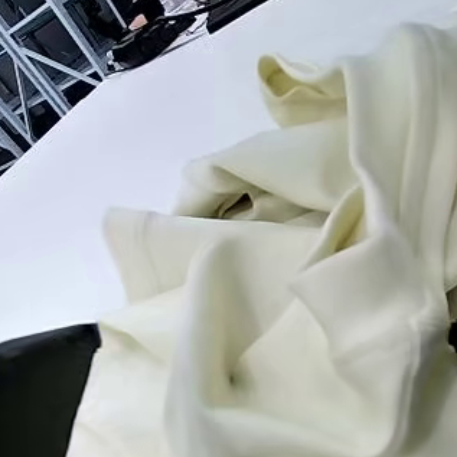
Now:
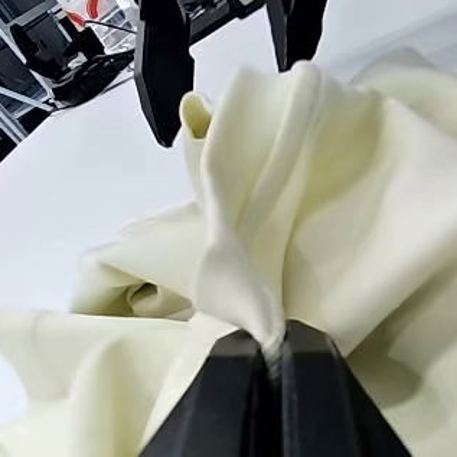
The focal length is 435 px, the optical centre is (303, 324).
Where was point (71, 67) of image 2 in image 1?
[131, 28]
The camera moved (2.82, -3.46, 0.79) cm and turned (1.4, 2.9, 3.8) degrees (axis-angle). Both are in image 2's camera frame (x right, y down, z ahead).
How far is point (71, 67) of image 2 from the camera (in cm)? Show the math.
Same point in image 1: (131, 28)
Lens distortion: small
With the camera's turn undone = (131, 28) rotated by (-1.4, -2.9, -3.8) degrees = (89, 50)
Disparity in x = 89 − 71 = 18 px
Pixels from centre = 89 − 303 = -214 px
Depth = (focal length × move right − pixels from centre × move ahead) ÷ disparity = (435 × 2.82 − (-214) × 0.79) ÷ 18 = (1226.7 − (-169.06)) ÷ 18 = 1395.76 ÷ 18 = 77.5 cm
